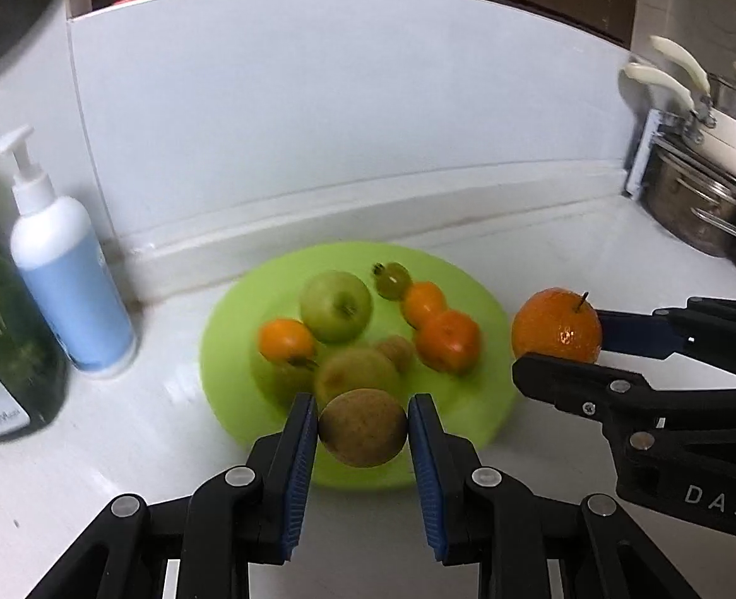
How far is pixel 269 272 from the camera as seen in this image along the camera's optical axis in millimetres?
313

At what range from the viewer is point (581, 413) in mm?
118

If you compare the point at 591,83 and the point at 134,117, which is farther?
the point at 591,83

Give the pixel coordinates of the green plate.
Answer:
[233,357]

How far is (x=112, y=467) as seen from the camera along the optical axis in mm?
192

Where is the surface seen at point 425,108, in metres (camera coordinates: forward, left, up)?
(0.332, -0.054, 0.179)

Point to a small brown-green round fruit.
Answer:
(362, 428)

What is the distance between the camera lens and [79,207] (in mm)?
189

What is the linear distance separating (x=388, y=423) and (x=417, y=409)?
0.035 feet

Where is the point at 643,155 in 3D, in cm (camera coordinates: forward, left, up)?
(48.4, -45.0, 23.7)

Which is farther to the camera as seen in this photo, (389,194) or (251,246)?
(389,194)

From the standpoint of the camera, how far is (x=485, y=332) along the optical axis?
276 millimetres

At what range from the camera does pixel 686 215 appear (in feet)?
1.424

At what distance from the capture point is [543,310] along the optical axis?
0.482ft

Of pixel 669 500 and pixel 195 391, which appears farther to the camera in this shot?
pixel 195 391

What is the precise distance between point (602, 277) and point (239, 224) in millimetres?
372

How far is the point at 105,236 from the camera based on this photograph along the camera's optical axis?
0.268 meters

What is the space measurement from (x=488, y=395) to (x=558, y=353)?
0.335 feet

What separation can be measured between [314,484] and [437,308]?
149 mm
